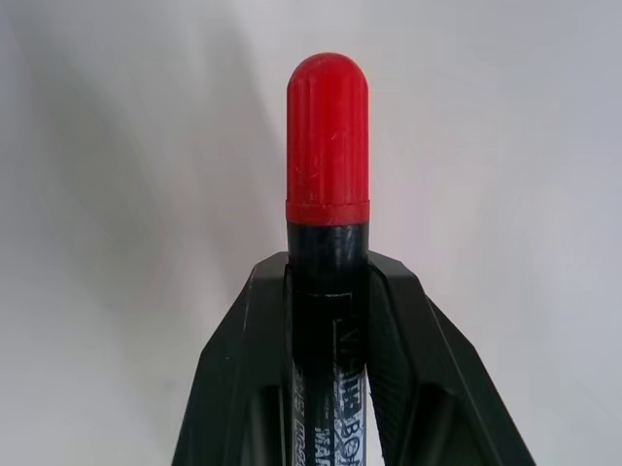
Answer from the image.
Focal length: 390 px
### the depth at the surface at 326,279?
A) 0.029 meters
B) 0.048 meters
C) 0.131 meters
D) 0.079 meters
D

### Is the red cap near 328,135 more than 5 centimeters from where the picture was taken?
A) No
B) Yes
B

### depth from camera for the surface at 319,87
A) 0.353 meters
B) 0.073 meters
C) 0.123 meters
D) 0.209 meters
B

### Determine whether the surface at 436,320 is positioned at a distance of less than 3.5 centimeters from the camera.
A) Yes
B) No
B

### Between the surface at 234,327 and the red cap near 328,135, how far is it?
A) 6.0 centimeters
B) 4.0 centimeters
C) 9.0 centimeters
B

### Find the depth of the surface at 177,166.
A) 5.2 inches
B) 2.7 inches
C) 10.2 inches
A

